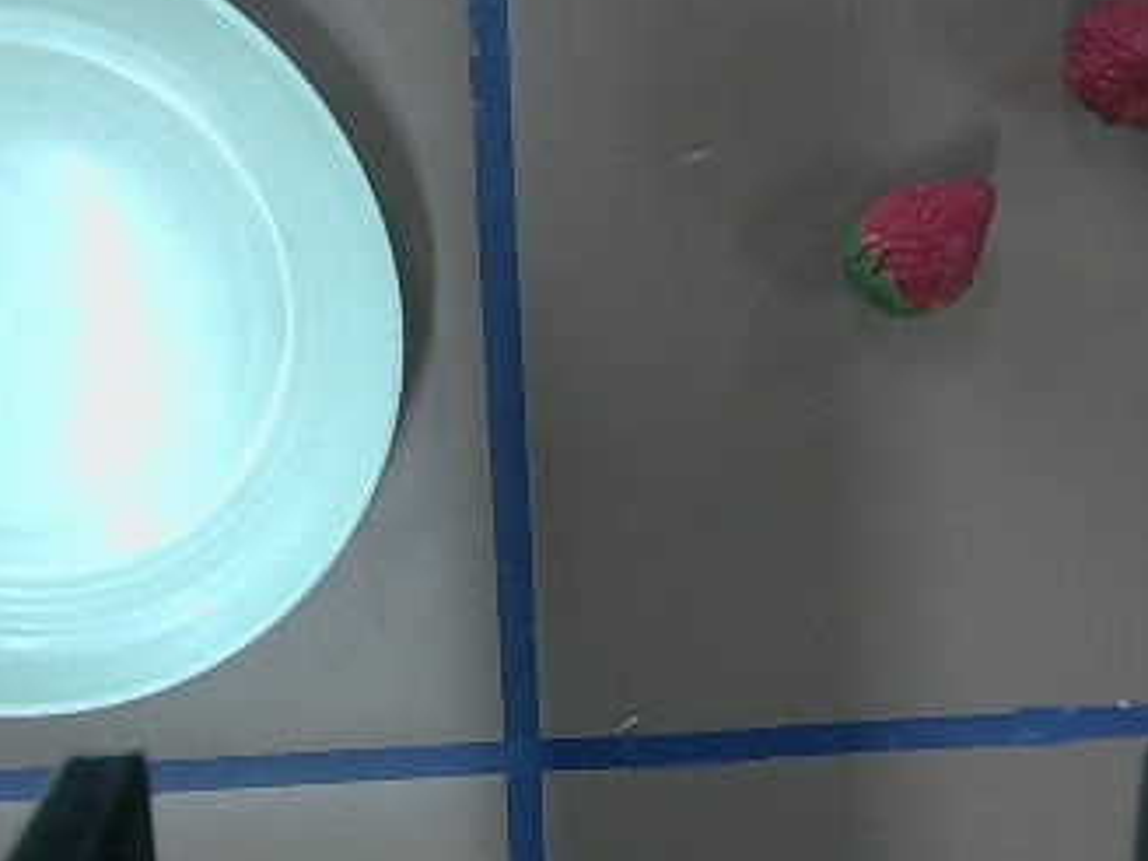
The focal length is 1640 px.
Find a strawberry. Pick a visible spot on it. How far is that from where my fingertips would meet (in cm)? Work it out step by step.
Where the fingertips would meet: pixel (643, 784), depth ≈ 15.9 cm
Strawberry: pixel (911, 267), depth ≈ 39.6 cm
Forward = object depth − fingertip depth = 39.6 − 15.9 = 23.7 cm
Right of the fingertips ≈ 8.2 cm
Down from the fingertips ≈ -6.7 cm
Straight-line distance = √(forward² + right² + down²) = √(23.7² + 8.2² + (-6.7)²) = 26.0 cm
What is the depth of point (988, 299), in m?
0.43
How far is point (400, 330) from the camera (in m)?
0.41
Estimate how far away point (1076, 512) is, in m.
0.44
